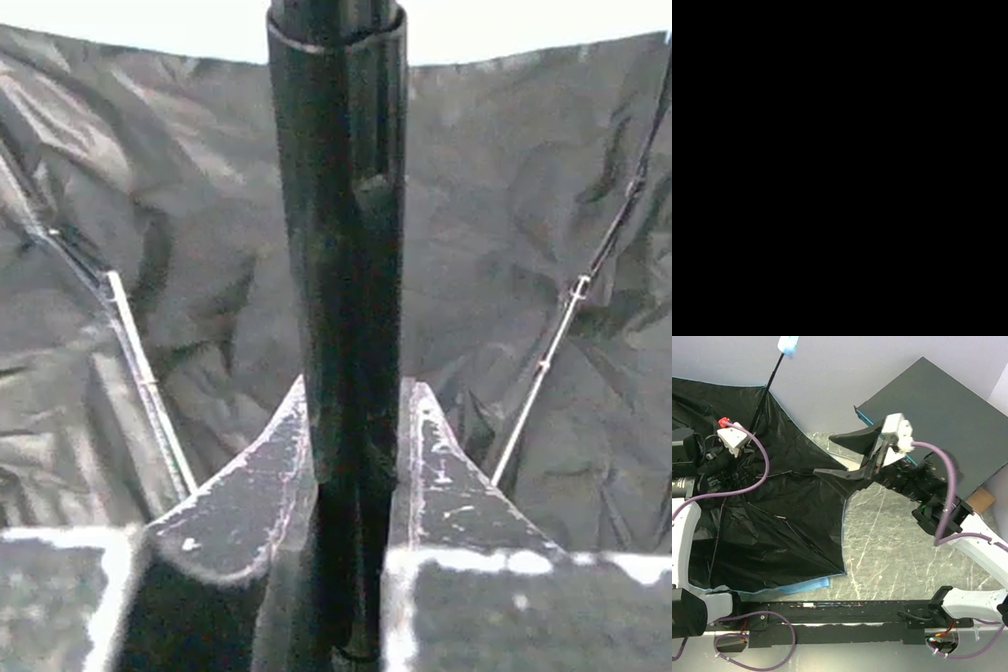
camera depth of the spot at pixel [463, 541]:
7.7 cm.
the spot at pixel [20, 277] distance to camera:
39.6 cm.
spatial distance the spot at pixel [134, 669] to the shaft at [336, 220]:
4.2 cm.
the spot at pixel [463, 541] / the spot at pixel [78, 318] distance:
32.8 cm.
the spot at pixel [561, 323] or the shaft at [336, 220] farther away:
The spot at pixel [561, 323].
range to the spot at pixel [174, 181]:
43.3 cm.
